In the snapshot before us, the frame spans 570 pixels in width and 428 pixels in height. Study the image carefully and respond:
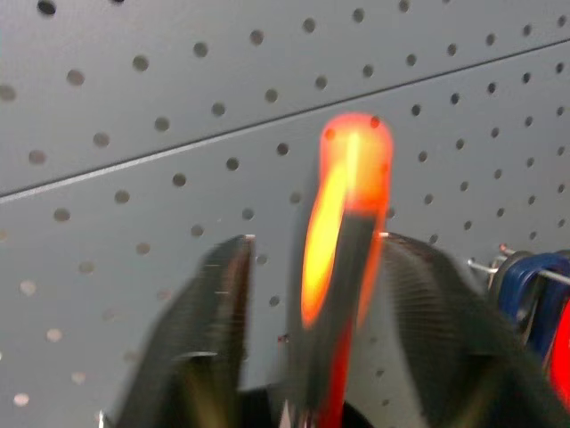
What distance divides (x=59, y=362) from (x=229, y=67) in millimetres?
142

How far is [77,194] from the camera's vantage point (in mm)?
135

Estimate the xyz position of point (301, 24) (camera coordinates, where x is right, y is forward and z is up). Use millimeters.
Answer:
(7, 146, 80)

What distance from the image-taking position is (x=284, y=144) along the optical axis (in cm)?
15.5

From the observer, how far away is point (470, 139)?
18.6cm

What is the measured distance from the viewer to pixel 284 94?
150mm

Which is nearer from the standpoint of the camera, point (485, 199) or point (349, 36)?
point (349, 36)

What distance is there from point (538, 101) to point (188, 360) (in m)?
0.23

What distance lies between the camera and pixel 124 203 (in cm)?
14.1

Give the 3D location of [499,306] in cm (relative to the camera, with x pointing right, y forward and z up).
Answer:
(12.0, 19.3, -5.1)

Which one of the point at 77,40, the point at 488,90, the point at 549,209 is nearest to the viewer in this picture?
the point at 77,40

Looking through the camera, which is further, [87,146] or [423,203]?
[423,203]

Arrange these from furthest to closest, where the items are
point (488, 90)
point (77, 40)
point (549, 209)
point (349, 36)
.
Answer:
point (549, 209)
point (488, 90)
point (349, 36)
point (77, 40)

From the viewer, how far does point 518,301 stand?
184 millimetres

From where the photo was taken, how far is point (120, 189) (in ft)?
0.46

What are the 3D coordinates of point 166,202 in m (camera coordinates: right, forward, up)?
(-0.049, 0.146, 0.005)

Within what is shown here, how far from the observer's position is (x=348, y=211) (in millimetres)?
99

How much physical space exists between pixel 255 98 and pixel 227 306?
10.2 centimetres

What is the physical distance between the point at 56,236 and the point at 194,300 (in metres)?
0.10

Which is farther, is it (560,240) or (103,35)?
(560,240)

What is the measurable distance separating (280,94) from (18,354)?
0.15 meters

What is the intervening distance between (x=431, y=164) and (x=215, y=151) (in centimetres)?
11.0

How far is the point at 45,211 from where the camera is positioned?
133mm
